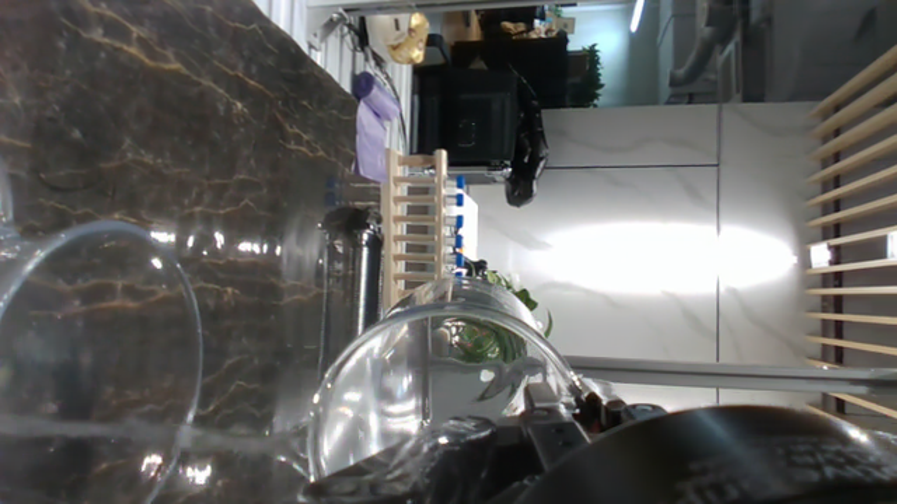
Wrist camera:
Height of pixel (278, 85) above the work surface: 0.0 centimeters
